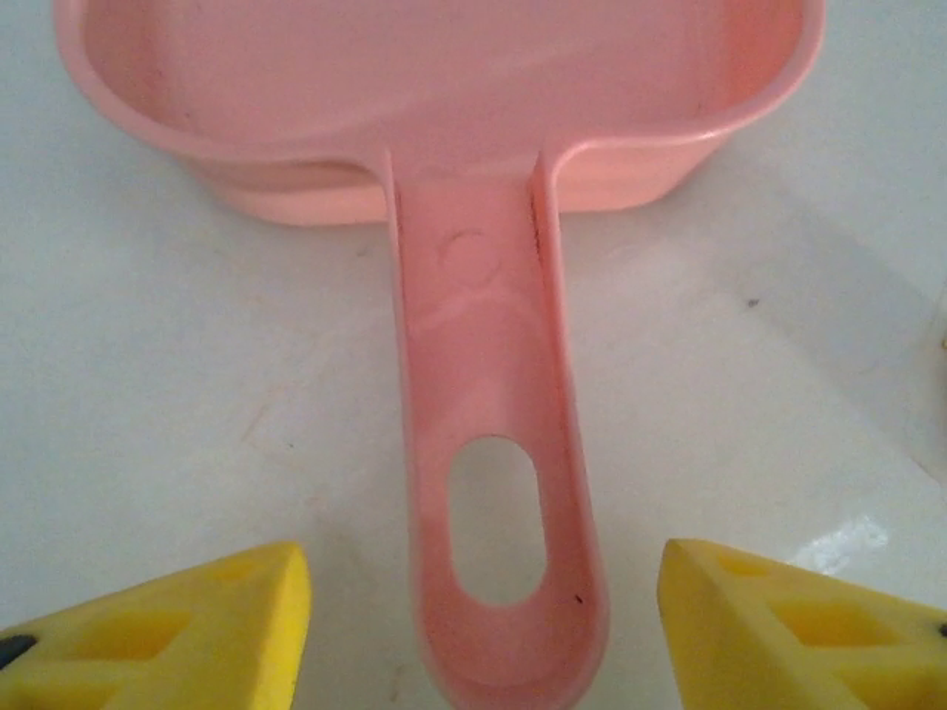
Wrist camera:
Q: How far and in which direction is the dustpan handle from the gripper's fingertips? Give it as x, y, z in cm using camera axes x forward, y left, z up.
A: 0.8, 0.1, 4.7
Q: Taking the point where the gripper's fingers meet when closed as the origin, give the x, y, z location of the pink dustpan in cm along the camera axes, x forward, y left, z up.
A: 3.8, 0.3, 9.2
